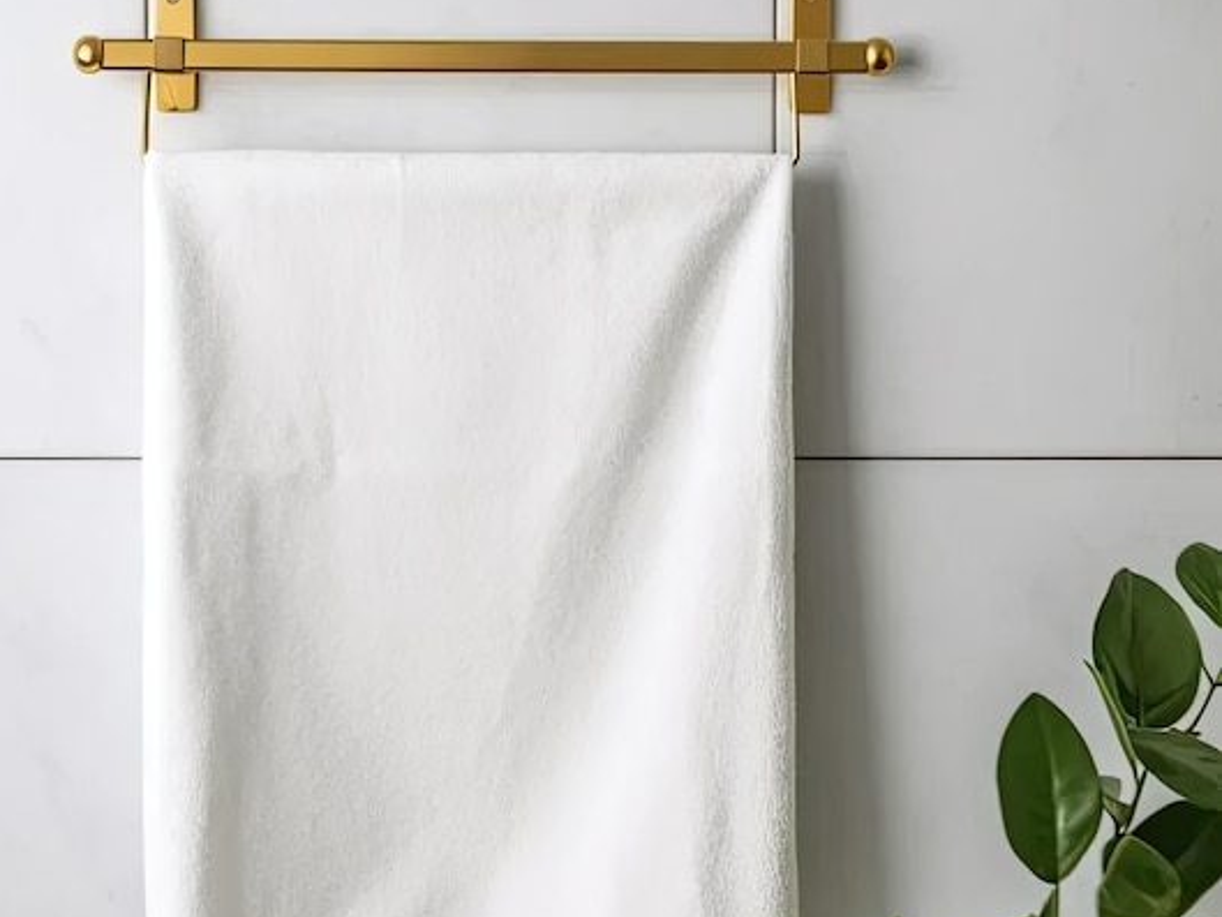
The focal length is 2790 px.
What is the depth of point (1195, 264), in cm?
177.8
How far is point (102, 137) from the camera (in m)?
1.767
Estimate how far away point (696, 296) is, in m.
1.728
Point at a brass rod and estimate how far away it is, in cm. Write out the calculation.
Pixel: (493, 58)
Opposite edges: (98, 51), (888, 58)
Apparent span = sqrt((888 - 98)^2 + (58 - 51)^2) = 790 px
Real span ≈ 49.1 cm
Depth = focal length * real span / apparent span = 2790 * 49.1 / 790 = 173.4 cm
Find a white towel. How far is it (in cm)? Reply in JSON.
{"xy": [470, 569], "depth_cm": 171.2}
